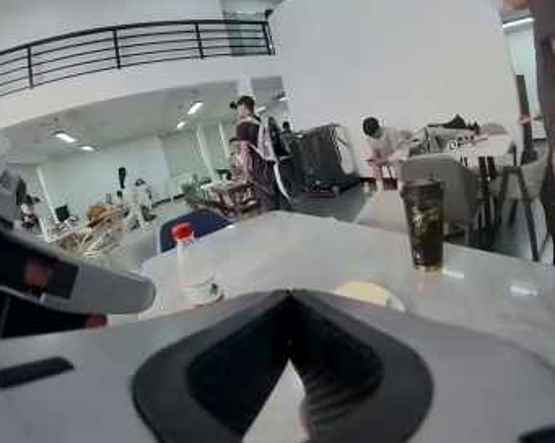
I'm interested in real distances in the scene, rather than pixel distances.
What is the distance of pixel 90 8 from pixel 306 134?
13.805 feet

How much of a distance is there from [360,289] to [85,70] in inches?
181.08

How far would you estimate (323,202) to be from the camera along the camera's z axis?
135.33 inches

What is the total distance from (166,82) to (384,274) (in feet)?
13.723

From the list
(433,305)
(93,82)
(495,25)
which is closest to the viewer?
(433,305)

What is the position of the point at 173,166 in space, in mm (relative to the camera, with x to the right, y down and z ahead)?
(-2699, -1343, 5984)

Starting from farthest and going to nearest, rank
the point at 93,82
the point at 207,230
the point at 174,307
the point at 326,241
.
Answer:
the point at 93,82, the point at 207,230, the point at 326,241, the point at 174,307

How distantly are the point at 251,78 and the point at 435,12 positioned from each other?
123.99 inches

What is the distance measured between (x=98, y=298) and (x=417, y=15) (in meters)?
3.443

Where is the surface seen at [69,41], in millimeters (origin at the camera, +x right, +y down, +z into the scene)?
(-3368, -2650, 2556)

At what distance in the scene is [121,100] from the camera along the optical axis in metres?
3.267

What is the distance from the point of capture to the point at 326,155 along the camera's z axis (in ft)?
11.353

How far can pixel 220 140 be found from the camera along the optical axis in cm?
604.1

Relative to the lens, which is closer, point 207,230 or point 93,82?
point 207,230

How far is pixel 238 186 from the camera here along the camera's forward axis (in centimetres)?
271.6

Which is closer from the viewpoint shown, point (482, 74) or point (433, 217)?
point (433, 217)

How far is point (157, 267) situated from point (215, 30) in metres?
4.476

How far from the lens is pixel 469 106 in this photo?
2.060 m

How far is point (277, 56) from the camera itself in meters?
3.963

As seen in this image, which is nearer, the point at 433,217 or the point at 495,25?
the point at 433,217

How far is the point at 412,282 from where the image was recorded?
18.36 inches

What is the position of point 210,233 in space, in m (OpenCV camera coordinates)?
(-0.291, 0.057, 1.073)

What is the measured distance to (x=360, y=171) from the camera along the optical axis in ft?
11.980
